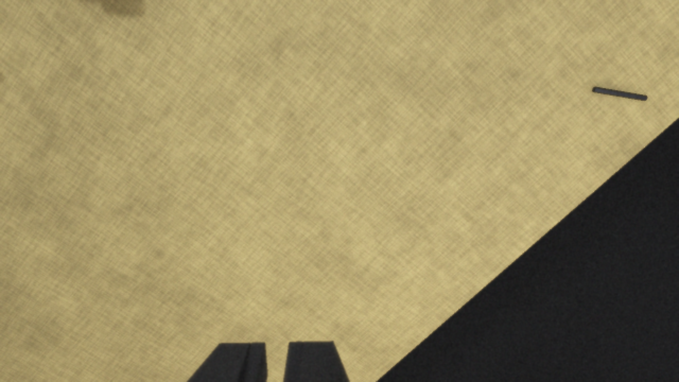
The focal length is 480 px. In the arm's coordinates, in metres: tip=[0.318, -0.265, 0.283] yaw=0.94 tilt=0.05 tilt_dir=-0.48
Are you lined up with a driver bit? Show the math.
Driver bit: at (620, 93)
Where the gripper would land: (320, 71)
Error right in the image ≈ 0.234 m
Error up in the image ≈ -0.020 m
Image right, in the arm's axes = (cos(yaw), sin(yaw)) = (cos(0.94), sin(0.94)) = (0.590, 0.808)
Image up, in the arm's axes = (-sin(yaw), cos(yaw)) = (-0.808, 0.590)
Move = error right × image right + error up × image up = 0.234 × (0.590, 0.808) + (-0.020) × (-0.808, 0.590) = (0.154, 0.177) m
Target = tip + move = (0.318, -0.265) + (0.154, 0.177) = (0.472, -0.088) m
Length of the move = √(0.154² + 0.177²) = 0.235 m
Lined up (within 0.02 m)? 0.235 ≥ 0.02, so no
